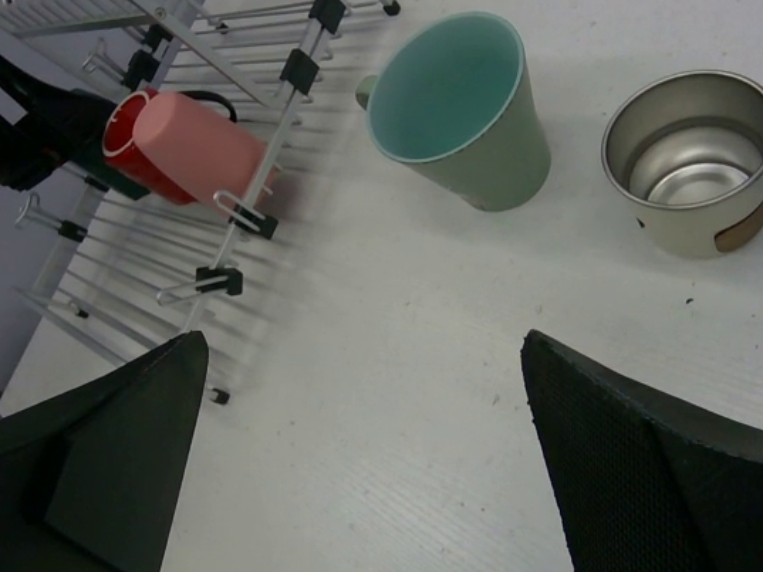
A point further along the ray from the light blue mug past the red cup seen at (122, 154) lies on which side of the red cup seen at (122, 154), right or left?
Answer:
left
If I put my fingers on the right side of the red cup seen at (122, 154), from the camera's view, are they between the red cup seen at (122, 154) and the light blue mug?
Answer:
yes
